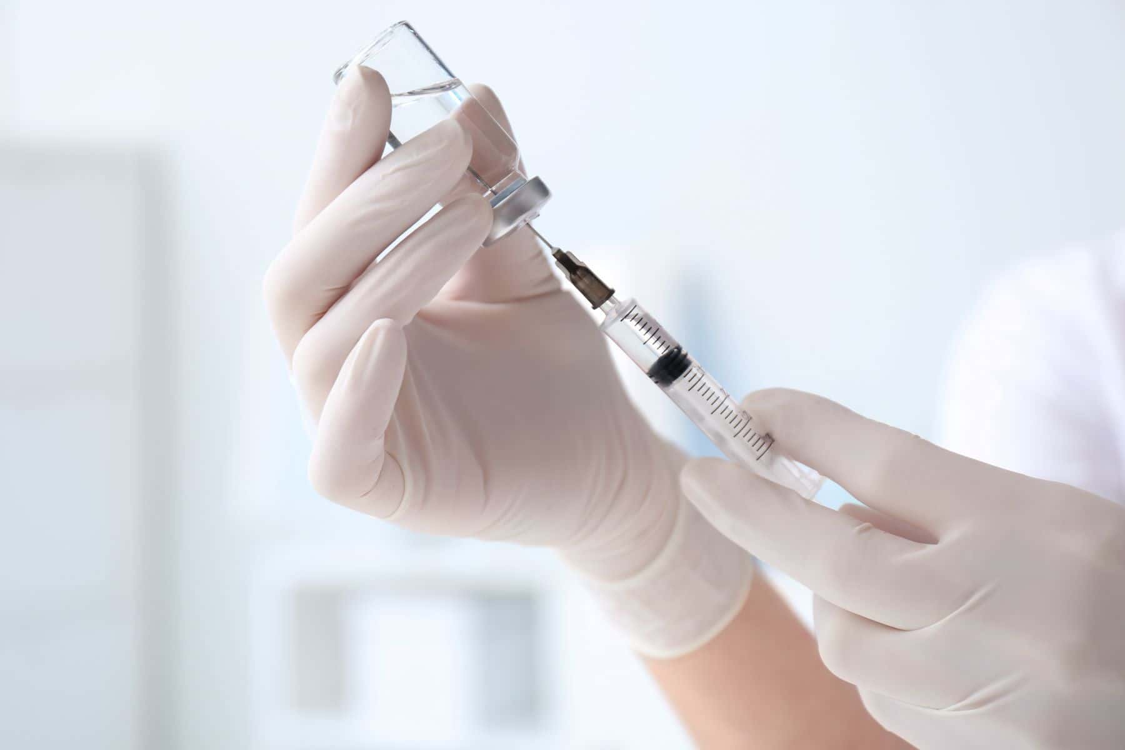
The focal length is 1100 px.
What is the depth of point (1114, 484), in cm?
33.7
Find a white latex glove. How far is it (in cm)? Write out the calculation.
Pixel: (476, 382)
Edge pixels: (309, 180), (697, 643)
Span in the image = sqrt((697 - 309)^2 + (643 - 180)^2) = 604 px
True span: about 15.8 cm
Distance = focal length * true span / span in the image = 1100 * 15.8 / 604 = 28.8 cm
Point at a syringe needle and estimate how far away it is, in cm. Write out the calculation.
Pixel: (579, 274)
Edge pixels: (528, 224), (605, 302)
Span in the image = sqrt((605 - 528)^2 + (302 - 224)^2) = 110 px
True span: about 2.6 cm
Distance = focal length * true span / span in the image = 1100 * 2.6 / 110 = 26.0 cm
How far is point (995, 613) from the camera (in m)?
0.229
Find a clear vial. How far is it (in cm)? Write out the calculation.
Pixel: (457, 102)
Edge pixels: (376, 37), (535, 215)
Span in the image = sqrt((535 - 376)^2 + (215 - 37)^2) = 239 px
True span: about 5.6 cm
Distance = focal length * true span / span in the image = 1100 * 5.6 / 239 = 25.8 cm
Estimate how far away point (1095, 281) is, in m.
0.355
